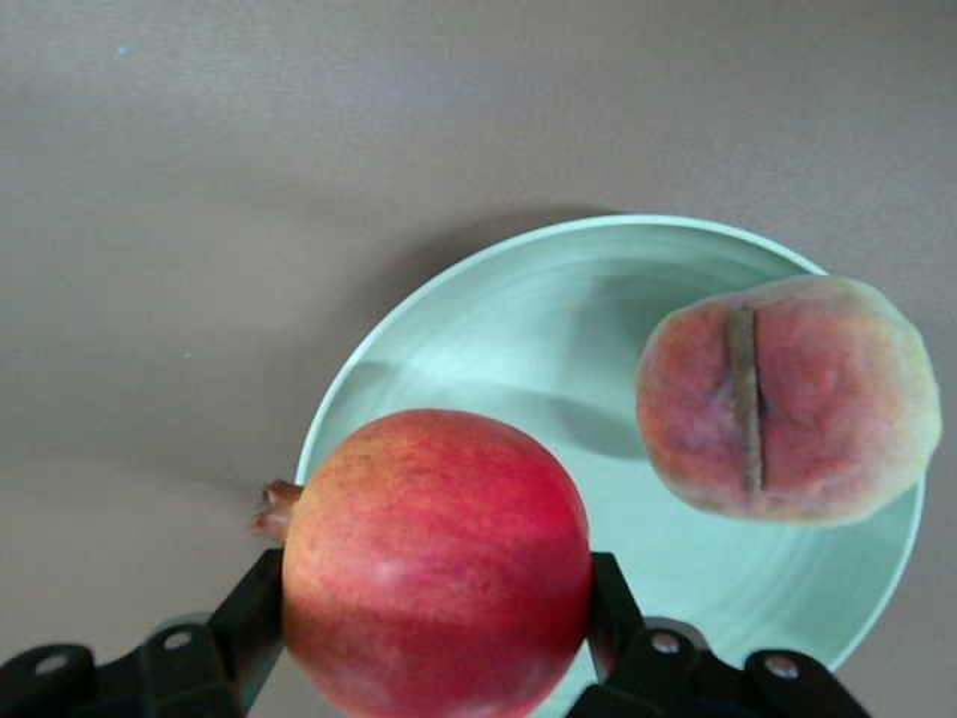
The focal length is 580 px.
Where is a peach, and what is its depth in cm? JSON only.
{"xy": [788, 395], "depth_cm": 14.7}
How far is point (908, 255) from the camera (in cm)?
21.0
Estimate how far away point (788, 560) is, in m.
0.236
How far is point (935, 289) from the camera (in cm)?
21.5
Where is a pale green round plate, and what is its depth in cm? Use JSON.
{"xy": [527, 335], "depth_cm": 20.6}
